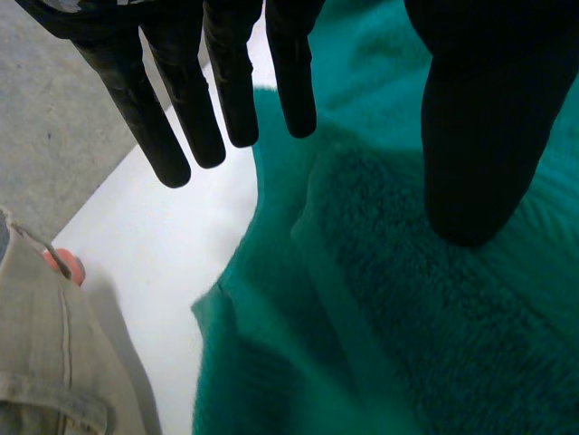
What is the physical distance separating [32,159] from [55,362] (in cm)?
49.0

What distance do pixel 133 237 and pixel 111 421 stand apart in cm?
21.7

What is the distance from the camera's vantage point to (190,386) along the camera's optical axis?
182mm

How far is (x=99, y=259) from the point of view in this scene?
0.370m

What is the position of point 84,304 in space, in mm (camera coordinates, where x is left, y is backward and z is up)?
(128, -220, -53)

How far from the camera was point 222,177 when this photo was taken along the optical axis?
12.00 inches

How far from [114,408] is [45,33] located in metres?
0.555

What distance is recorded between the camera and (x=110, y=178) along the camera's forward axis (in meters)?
0.569

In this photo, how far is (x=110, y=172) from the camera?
1.938 ft

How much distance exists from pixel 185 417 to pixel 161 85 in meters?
0.559

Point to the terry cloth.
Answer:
(407, 299)

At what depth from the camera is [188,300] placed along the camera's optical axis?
228mm

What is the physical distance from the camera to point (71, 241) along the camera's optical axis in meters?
0.488

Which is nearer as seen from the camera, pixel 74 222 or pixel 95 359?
pixel 95 359

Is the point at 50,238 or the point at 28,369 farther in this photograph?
the point at 50,238

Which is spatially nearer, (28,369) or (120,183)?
(28,369)

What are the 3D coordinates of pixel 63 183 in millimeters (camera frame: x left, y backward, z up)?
(360, -559, 59)

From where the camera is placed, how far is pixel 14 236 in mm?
201
